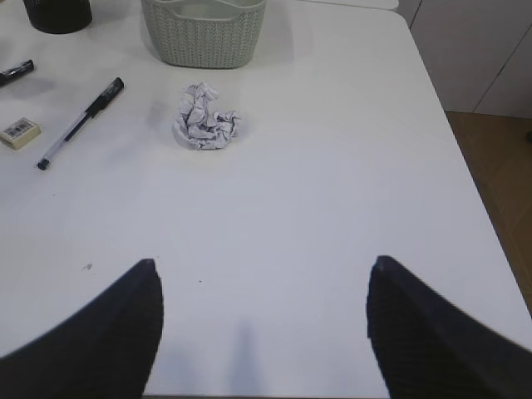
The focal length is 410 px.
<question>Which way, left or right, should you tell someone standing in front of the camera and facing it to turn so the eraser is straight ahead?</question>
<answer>right</answer>
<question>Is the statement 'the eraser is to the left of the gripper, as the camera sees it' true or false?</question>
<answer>true</answer>
